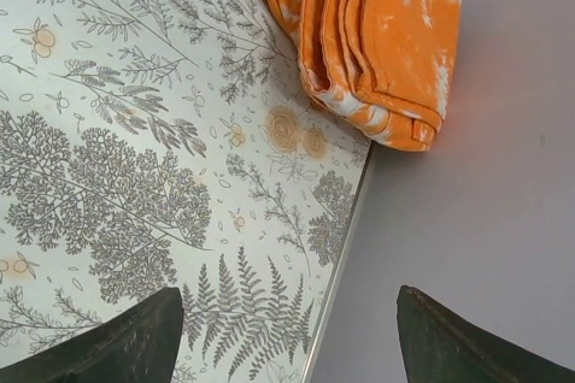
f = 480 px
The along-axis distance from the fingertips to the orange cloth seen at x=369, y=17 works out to 30.4cm.
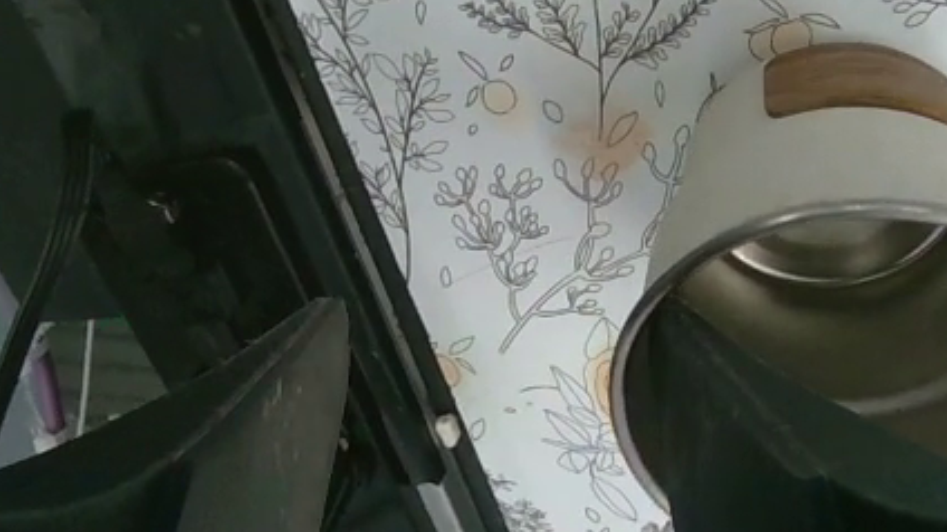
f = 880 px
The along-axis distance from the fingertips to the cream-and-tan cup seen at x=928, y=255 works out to 3.6cm.
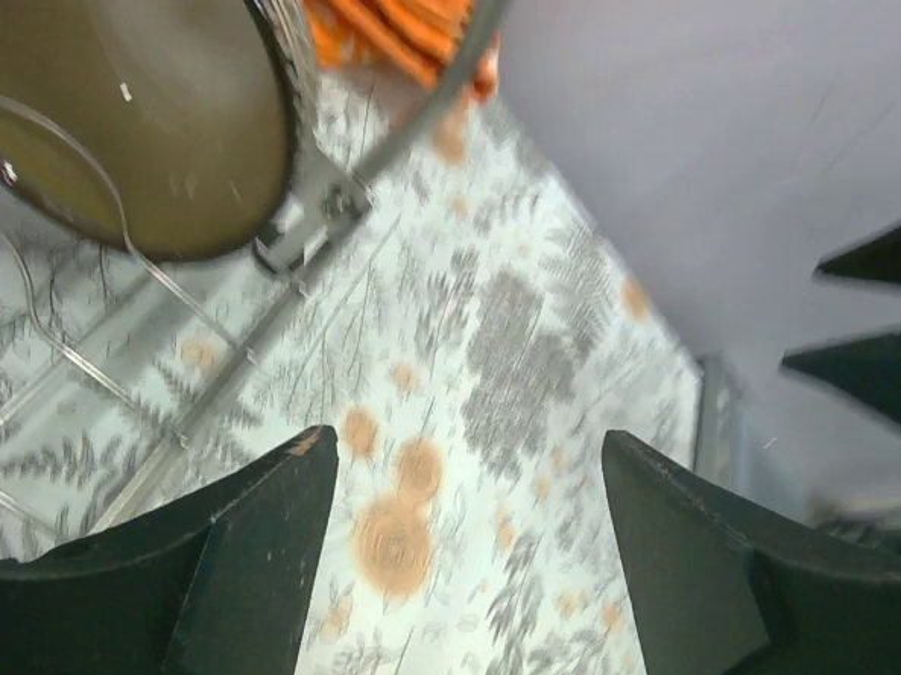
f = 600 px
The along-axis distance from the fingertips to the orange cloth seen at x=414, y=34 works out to 28.8cm.
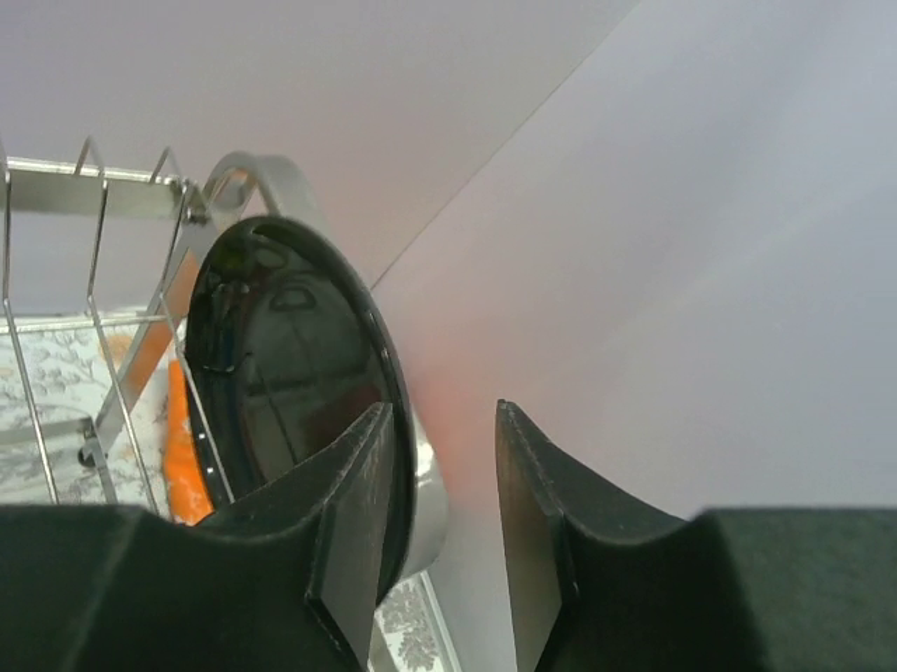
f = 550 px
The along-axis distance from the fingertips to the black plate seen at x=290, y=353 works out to 5.1cm.
